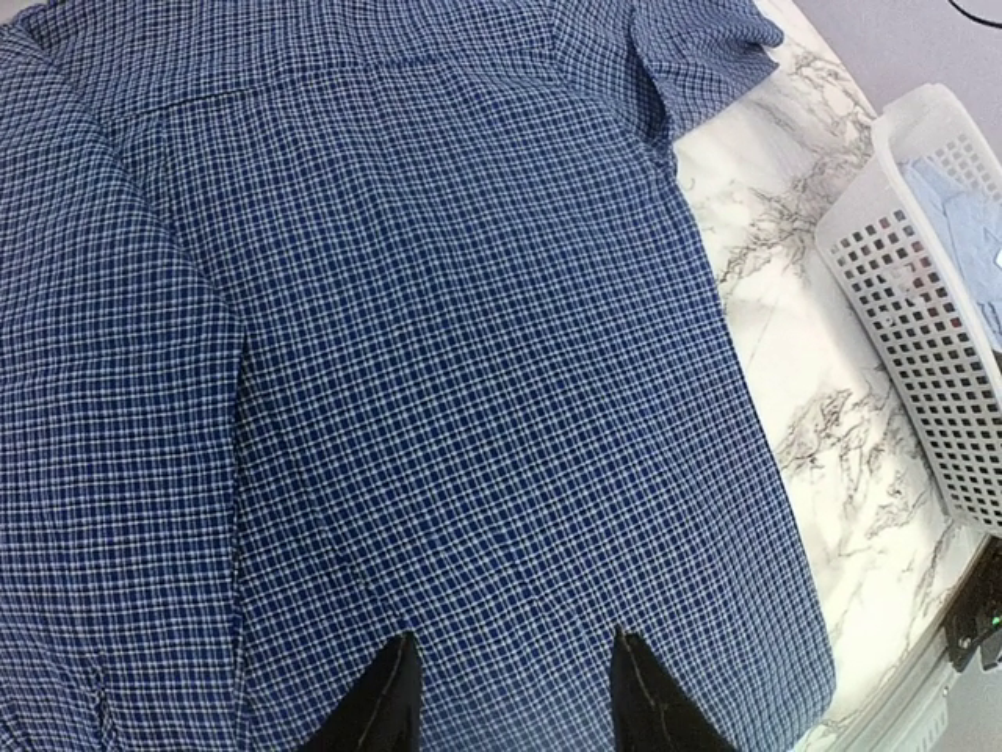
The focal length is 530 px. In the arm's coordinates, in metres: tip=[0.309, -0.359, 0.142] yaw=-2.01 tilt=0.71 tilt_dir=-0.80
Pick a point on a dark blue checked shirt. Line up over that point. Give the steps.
Dark blue checked shirt: pixel (367, 356)
Where the gripper would land: (428, 578)
Offset right in the picture ≈ -0.028 m
Offset up in the picture ≈ 0.095 m
Picture right, in the arm's axes = (cos(yaw), sin(yaw)) = (cos(-2.01), sin(-2.01)) = (-0.425, -0.905)
Picture up, in the arm's axes = (-sin(yaw), cos(yaw)) = (0.905, -0.425)
Move = offset right × picture right + offset up × picture up = -0.028 × (-0.425, -0.905) + 0.095 × (0.905, -0.425) = (0.098, -0.015) m
Goal = tip + move = (0.309, -0.359) + (0.098, -0.015) = (0.407, -0.374) m
Distance to move = √(0.098² + (-0.015)²) = 0.099 m
Lined up to begin with (within 0.02 m)? 0.099 ≥ 0.02, so no
